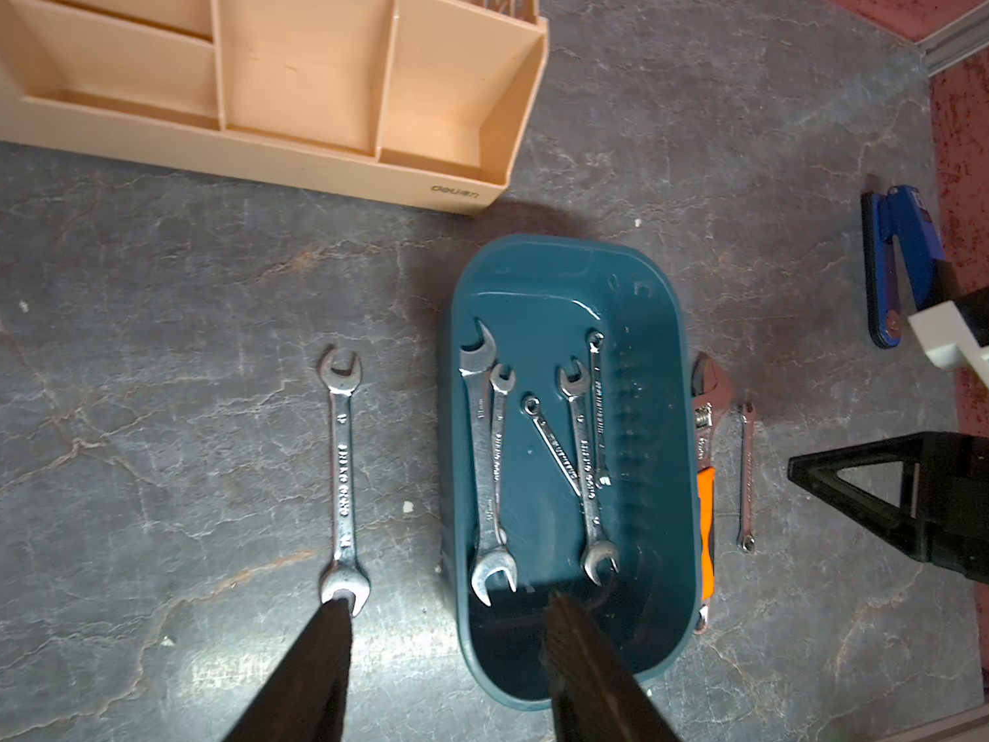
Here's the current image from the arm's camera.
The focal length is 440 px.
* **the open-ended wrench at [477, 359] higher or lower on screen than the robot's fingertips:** Higher
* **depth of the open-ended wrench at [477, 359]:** 30.3 centimeters
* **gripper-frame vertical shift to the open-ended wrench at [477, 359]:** Down 4.4 centimeters
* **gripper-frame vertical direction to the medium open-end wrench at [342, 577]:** Down
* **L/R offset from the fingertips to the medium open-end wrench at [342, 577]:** Left 6.3 centimeters
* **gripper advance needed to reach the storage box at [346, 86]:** 24.4 centimeters
